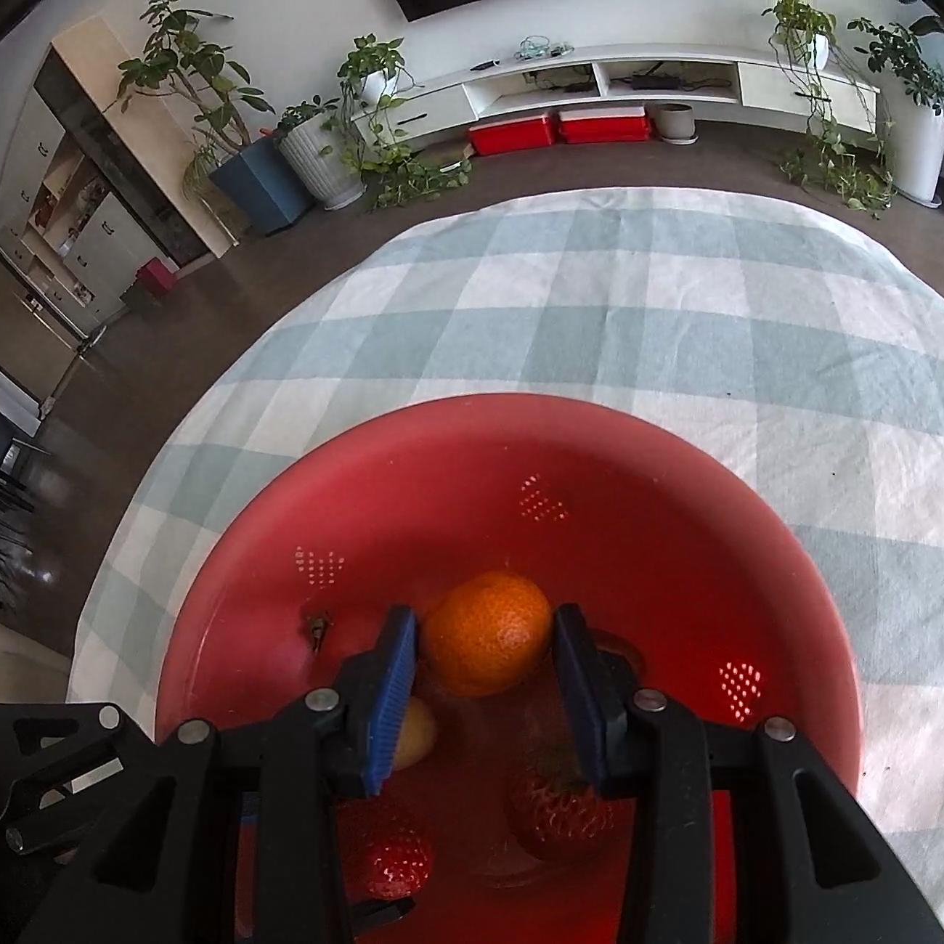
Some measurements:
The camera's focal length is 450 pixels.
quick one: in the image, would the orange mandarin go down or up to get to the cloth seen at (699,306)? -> up
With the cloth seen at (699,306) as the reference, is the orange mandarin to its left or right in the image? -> left
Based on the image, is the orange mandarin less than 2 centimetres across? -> nope
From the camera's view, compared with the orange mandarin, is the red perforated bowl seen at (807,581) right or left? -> right
